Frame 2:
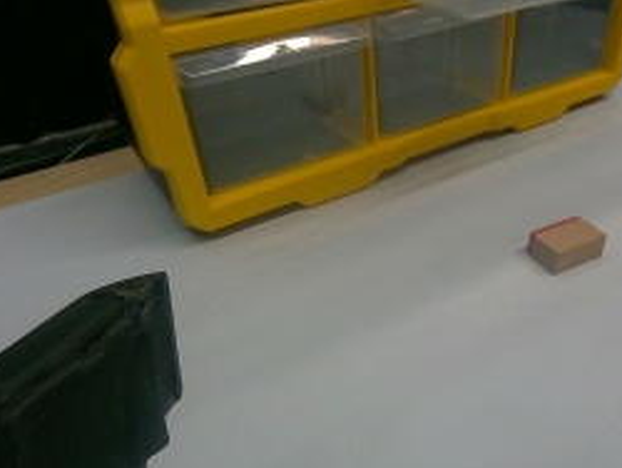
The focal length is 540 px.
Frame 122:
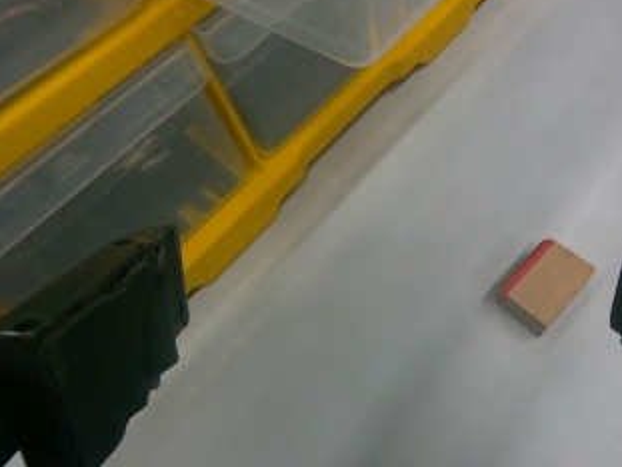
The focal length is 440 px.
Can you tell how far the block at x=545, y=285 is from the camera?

The estimated depth of the block at x=545, y=285 from the camera is 7.2 inches.

